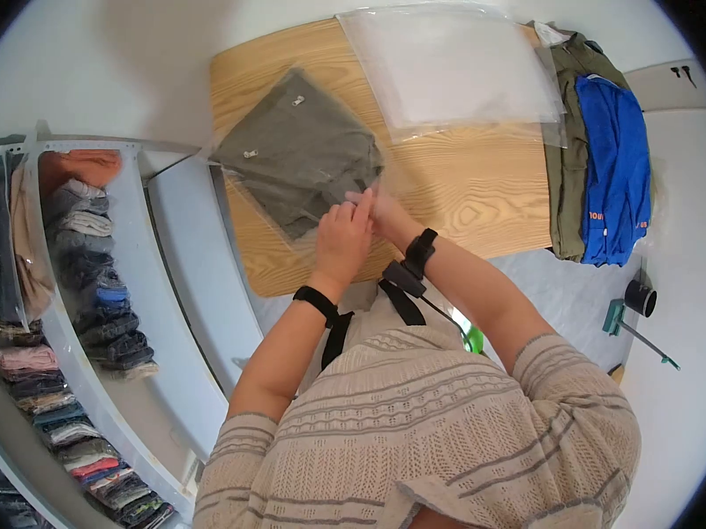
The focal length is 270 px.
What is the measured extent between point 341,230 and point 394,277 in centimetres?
11.0

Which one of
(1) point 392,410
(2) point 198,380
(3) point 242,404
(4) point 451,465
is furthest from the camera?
(2) point 198,380

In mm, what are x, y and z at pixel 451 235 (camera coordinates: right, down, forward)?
(200, -59, 525)

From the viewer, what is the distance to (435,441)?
16.5 centimetres

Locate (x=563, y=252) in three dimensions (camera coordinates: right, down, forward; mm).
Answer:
(520, -35, 520)

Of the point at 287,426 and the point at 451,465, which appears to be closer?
the point at 451,465

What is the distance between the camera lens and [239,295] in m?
1.151

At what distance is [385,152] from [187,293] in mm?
1186

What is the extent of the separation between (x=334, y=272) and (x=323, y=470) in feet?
0.875

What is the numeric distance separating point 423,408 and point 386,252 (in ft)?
1.179

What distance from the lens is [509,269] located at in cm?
123.9

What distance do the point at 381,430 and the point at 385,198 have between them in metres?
0.333

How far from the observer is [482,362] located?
230mm

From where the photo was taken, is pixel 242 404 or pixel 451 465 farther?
pixel 242 404

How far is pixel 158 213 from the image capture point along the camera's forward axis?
1074mm

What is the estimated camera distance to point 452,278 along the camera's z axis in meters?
0.356

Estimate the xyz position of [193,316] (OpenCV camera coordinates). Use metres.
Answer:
(-0.825, 0.265, 1.217)

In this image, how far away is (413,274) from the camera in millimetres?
404

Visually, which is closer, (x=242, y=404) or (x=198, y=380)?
(x=242, y=404)

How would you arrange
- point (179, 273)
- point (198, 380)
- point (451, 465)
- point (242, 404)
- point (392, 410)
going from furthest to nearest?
point (179, 273)
point (198, 380)
point (242, 404)
point (392, 410)
point (451, 465)

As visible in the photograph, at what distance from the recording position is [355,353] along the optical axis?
340mm

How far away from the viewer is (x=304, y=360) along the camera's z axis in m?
0.347

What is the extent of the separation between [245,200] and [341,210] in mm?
219
